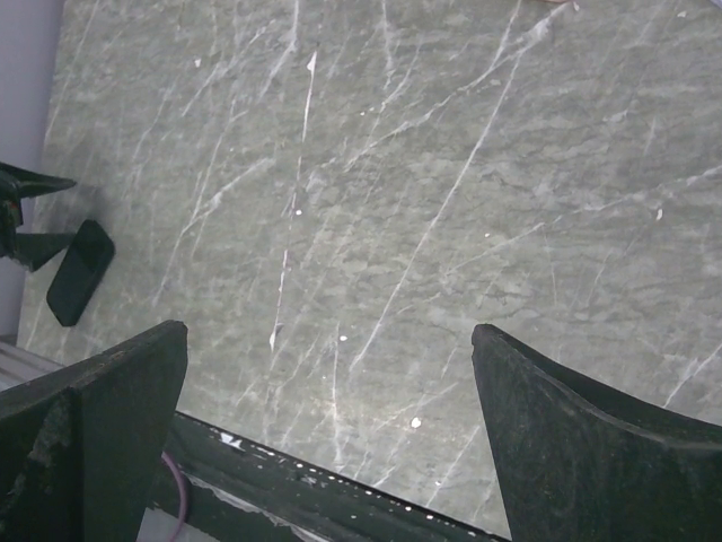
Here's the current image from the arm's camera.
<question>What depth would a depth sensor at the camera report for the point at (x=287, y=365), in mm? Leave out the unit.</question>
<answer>520</answer>
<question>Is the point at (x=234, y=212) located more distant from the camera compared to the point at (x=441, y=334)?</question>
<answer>yes</answer>
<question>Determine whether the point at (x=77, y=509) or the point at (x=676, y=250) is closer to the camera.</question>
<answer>point at (x=77, y=509)</answer>
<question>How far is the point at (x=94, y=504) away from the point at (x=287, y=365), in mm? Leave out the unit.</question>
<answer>429</answer>
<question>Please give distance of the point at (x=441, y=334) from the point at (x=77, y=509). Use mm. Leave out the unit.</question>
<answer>378</answer>
